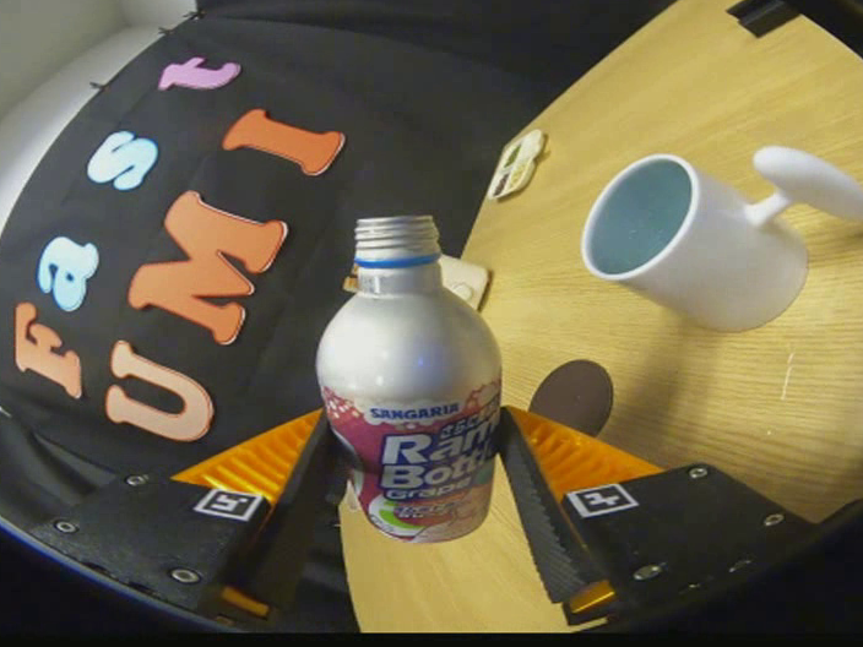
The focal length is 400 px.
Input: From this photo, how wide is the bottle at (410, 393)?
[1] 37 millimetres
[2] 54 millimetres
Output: [2]
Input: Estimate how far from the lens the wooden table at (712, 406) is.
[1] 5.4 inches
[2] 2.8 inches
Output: [1]
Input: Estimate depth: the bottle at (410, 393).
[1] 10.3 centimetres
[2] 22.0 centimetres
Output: [1]
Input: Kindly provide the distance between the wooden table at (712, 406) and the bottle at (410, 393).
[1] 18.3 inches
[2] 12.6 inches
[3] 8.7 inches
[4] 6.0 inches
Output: [4]
